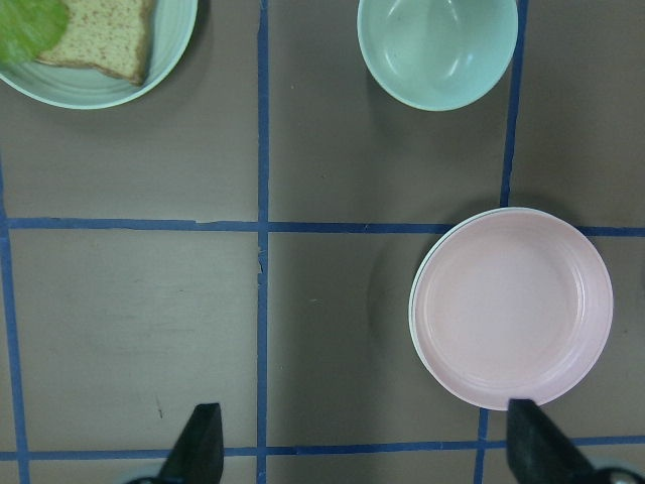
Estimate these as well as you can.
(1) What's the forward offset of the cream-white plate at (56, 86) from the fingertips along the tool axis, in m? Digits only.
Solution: 0.273
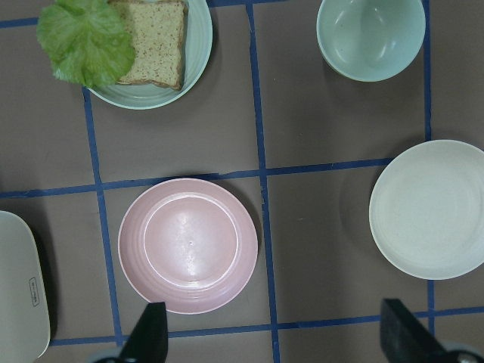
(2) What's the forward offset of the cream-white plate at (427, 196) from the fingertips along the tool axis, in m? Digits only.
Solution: 0.356
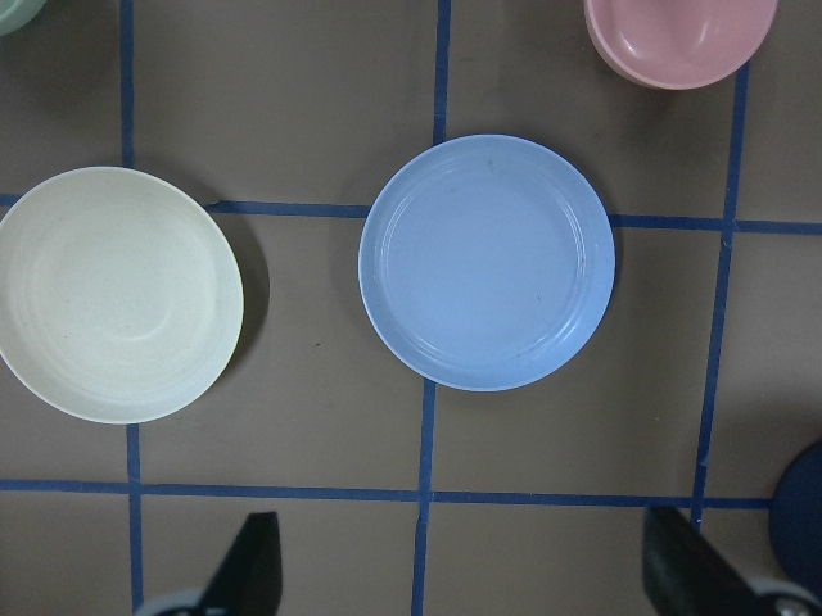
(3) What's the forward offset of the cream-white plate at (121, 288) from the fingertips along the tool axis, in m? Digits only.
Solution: 0.328
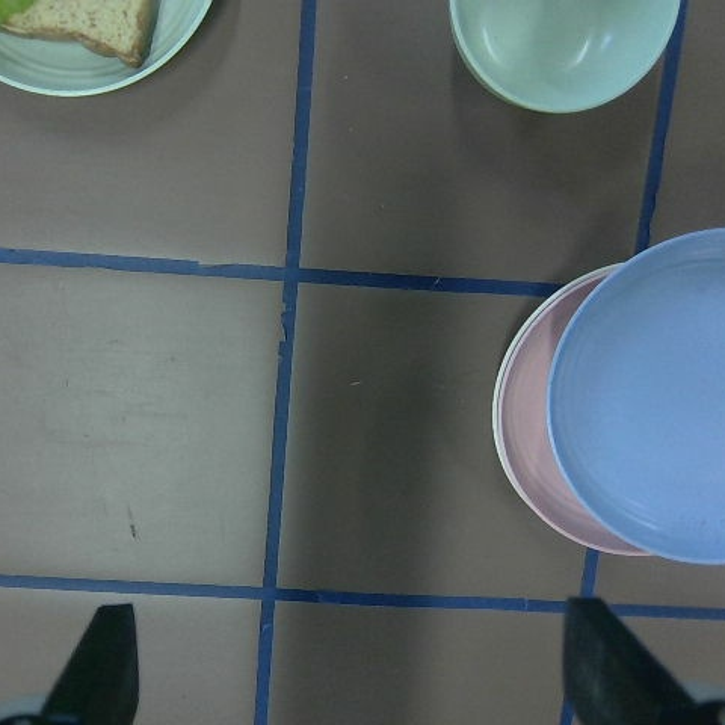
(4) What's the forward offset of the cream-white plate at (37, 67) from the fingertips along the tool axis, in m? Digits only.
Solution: 0.314
